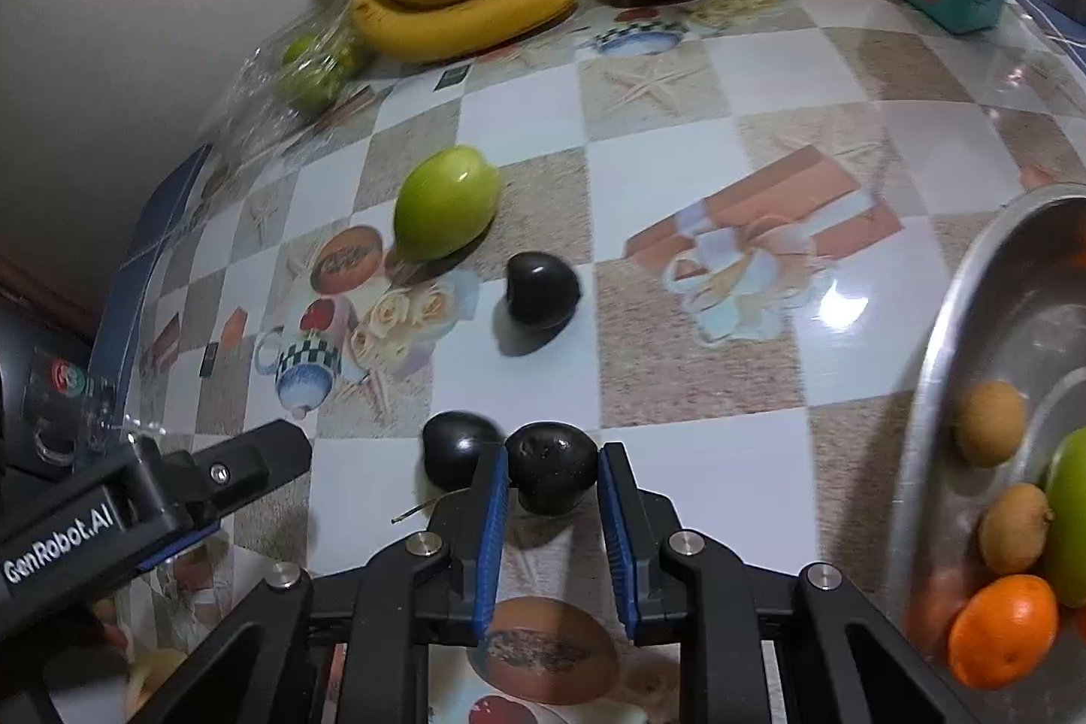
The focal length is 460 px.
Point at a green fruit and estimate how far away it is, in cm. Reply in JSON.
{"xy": [446, 203], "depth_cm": 16.8}
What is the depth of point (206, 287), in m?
0.285
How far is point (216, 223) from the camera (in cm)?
31.4
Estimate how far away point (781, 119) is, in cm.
16.0
